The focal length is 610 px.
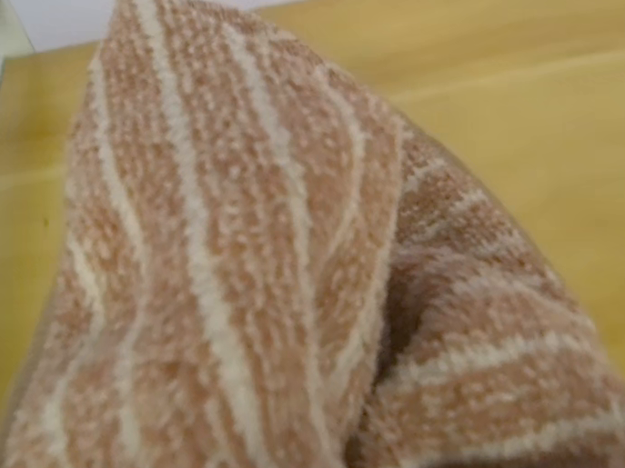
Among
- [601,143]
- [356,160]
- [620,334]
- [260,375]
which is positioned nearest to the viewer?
[260,375]

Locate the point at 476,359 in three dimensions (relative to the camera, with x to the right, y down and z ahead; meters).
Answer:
(0.020, 0.015, 0.078)

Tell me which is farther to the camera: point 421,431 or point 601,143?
point 601,143

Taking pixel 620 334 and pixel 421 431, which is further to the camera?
pixel 620 334

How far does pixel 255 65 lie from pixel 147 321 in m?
0.040

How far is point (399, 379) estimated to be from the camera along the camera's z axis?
80mm

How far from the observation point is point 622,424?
0.074m

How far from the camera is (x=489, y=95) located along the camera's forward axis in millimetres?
166

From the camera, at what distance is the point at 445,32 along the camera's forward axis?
0.183 metres

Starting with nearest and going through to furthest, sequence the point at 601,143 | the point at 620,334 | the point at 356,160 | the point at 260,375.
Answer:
the point at 260,375 → the point at 356,160 → the point at 620,334 → the point at 601,143

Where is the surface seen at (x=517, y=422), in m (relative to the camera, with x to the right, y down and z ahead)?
(0.024, 0.021, 0.075)

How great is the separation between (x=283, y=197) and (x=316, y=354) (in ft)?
0.061

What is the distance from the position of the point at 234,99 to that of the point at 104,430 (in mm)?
44

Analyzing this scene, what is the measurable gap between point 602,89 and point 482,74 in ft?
0.098

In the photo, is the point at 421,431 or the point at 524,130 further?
the point at 524,130

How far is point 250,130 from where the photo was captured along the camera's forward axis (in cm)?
8.1

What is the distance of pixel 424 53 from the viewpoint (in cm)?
17.8

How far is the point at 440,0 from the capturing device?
192 millimetres

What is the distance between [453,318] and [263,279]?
28 millimetres

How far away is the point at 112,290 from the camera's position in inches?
2.83

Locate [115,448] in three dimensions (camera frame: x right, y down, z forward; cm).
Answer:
(-2.0, 2.0, 6.0)

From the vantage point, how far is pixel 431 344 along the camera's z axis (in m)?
0.080
